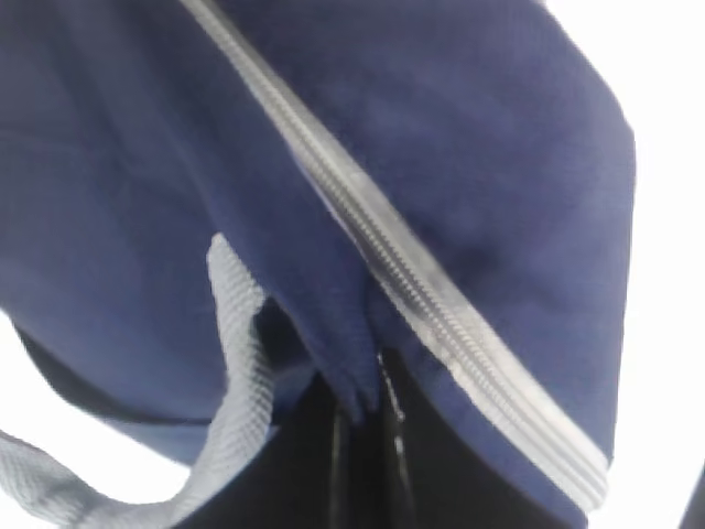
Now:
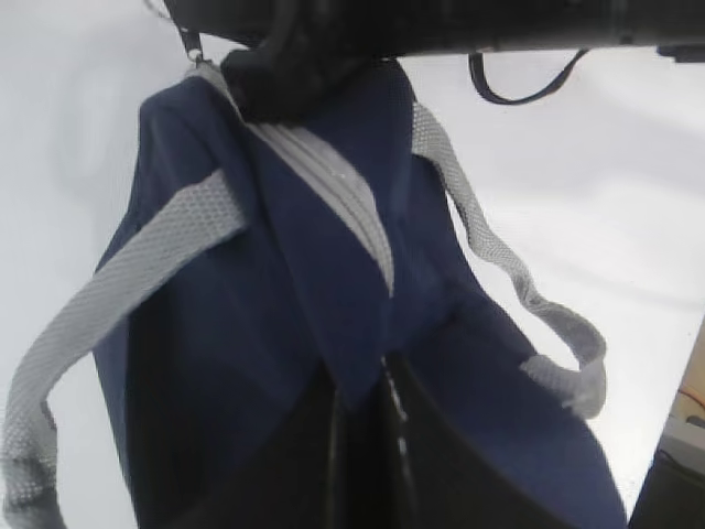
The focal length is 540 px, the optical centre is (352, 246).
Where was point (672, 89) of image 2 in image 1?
out of view
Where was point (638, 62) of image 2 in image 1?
out of view
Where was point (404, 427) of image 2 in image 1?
on the gripper
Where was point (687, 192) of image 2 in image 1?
out of view
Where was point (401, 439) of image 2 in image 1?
on the gripper
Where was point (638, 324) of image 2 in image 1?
out of view
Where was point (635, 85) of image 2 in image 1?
out of view
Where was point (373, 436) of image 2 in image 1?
on the gripper
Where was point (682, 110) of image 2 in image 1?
out of view
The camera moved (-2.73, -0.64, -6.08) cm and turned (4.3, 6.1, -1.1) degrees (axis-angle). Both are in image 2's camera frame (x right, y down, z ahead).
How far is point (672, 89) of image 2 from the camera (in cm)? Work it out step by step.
Match in image 1: out of view, so can't triangulate
Estimated depth ≈ 46.1 cm
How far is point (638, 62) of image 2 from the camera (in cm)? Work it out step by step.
Match in image 1: out of view, so can't triangulate
Estimated depth ≈ 45.9 cm
